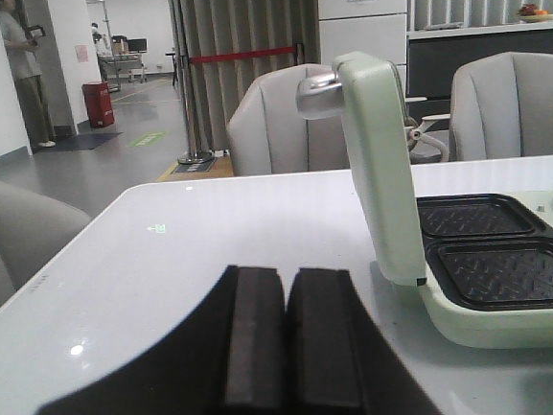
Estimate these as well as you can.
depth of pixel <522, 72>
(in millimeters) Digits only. 1347
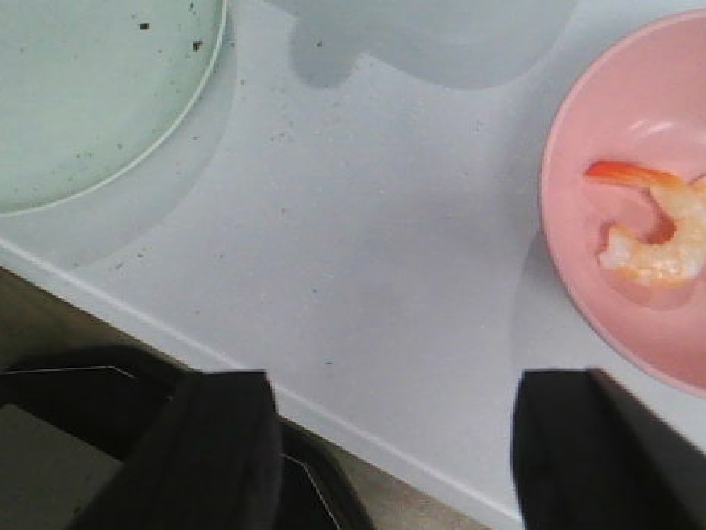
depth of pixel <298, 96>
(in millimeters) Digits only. 318
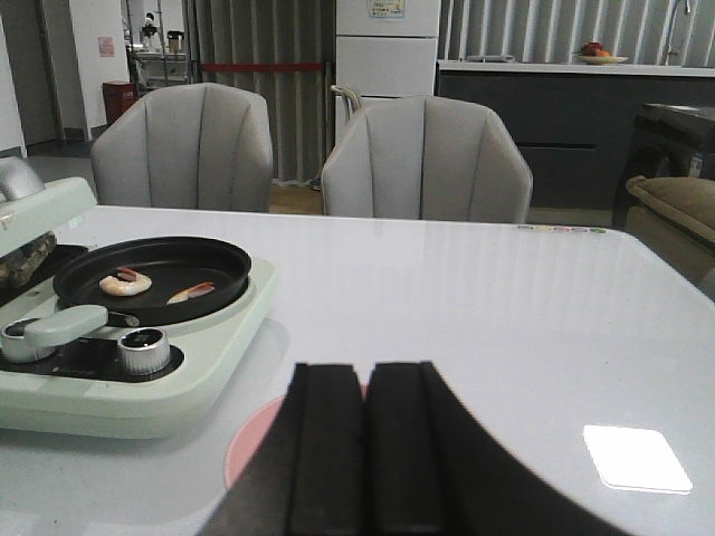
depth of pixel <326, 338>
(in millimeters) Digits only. 548
